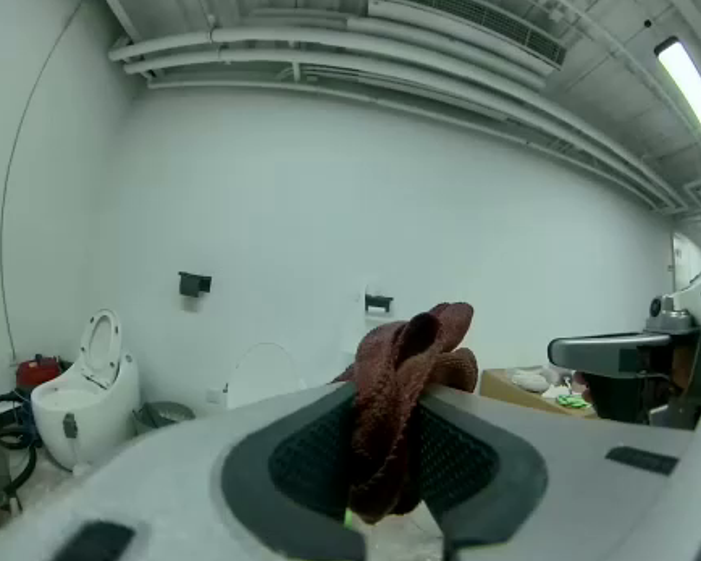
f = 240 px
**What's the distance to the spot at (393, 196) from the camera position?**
156.1 centimetres.

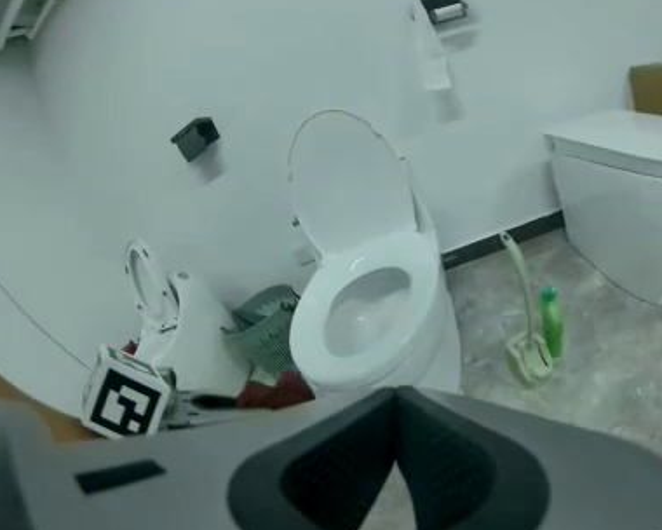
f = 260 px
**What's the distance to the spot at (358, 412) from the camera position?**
8.7 centimetres.

